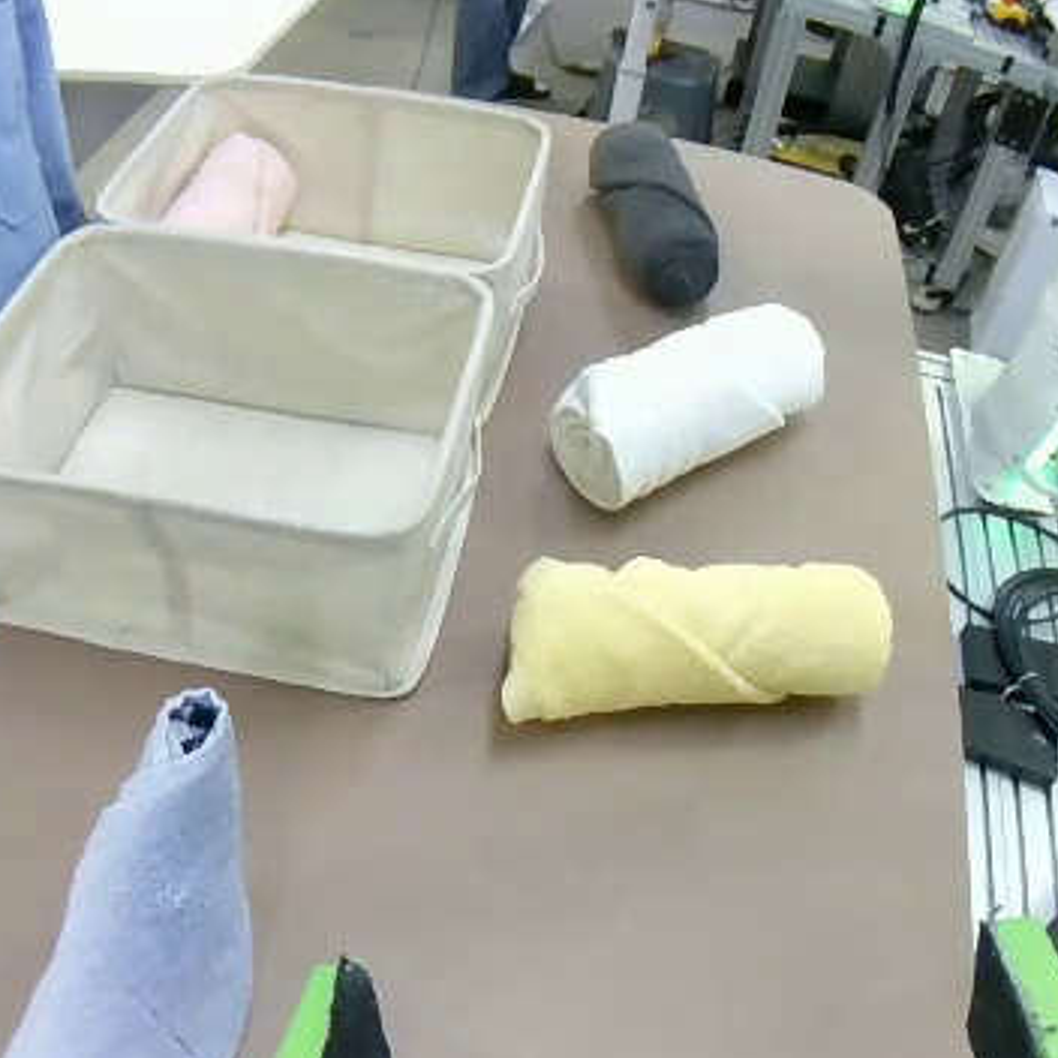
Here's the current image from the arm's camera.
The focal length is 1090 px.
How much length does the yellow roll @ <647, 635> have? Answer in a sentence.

From one end to the other, the yellow roll @ <647, 635> is roughly 21.6 centimetres.

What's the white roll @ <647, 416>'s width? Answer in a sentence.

To grasp the white roll @ <647, 416>, the gripper must open about 8.7 centimetres.

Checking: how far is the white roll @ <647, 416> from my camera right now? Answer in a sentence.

From the lens, the white roll @ <647, 416> is about 67.3 centimetres away.

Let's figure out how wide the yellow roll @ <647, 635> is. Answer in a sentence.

The real-world width of the yellow roll @ <647, 635> is close to 7.3 centimetres.

